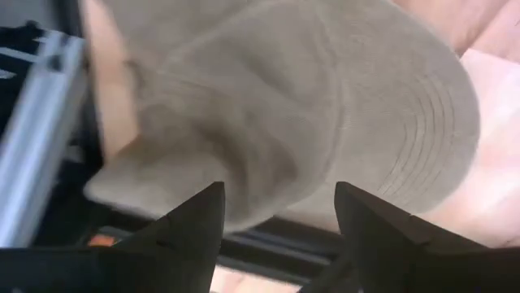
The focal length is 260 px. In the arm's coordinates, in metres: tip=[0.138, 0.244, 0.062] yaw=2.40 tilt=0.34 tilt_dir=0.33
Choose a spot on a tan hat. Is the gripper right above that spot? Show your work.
Tan hat: at (309, 115)
Where the gripper would land: (293, 118)
Offset right in the picture ~ 0.009 m
Offset up in the picture ~ 0.002 m
Picture right, in the arm's axes = (cos(yaw), sin(yaw)) = (cos(2.40), sin(2.40)) = (-0.737, 0.675)
Picture up, in the arm's axes = (-sin(yaw), cos(yaw)) = (-0.675, -0.737)
Move = offset right * picture right + offset up * picture up = 0.009 * (-0.737, 0.675) + 0.002 * (-0.675, -0.737) = (-0.008, 0.005) m
New position = tip + move = (0.138, 0.244) + (-0.008, 0.005) = (0.130, 0.249) m
Distance to move = sqrt((-0.008)**2 + 0.005**2) = 0.009 m
Lined up (within 0.02 m)? 0.009 < 0.02, so yes
